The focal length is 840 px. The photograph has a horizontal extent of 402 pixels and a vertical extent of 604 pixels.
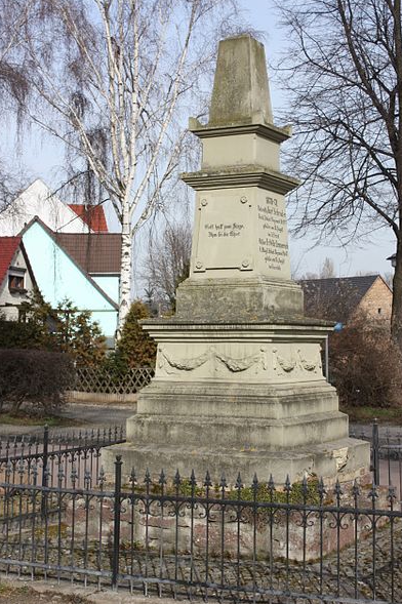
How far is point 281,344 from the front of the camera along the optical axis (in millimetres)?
7979

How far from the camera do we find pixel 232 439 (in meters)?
7.62

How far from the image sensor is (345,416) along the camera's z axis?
28.3ft

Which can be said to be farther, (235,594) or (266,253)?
(266,253)

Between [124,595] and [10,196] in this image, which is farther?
[10,196]

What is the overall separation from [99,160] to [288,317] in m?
15.9

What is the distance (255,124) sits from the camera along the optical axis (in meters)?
8.36

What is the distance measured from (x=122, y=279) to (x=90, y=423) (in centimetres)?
593

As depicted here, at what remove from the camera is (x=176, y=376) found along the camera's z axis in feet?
26.9

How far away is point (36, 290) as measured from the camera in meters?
25.1

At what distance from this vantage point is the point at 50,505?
9044mm

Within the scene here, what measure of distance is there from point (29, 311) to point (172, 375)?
1668 cm

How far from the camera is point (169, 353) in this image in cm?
824

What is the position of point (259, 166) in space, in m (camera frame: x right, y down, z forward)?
(0.59, -1.35, 8.31)

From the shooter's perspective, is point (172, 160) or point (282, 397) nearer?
point (282, 397)

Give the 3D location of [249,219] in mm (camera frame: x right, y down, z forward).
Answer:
(482, -811, 8264)

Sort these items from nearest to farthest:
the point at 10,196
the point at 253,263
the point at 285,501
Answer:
the point at 285,501 < the point at 253,263 < the point at 10,196

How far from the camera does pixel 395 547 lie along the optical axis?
741 cm

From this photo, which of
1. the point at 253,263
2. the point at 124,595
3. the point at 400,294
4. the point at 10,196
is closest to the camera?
the point at 124,595

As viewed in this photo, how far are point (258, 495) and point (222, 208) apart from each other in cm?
296

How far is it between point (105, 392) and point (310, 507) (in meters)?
18.5

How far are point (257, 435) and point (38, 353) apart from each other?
37.7 feet

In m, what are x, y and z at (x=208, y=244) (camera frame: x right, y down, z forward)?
(0.08, -0.58, 8.48)
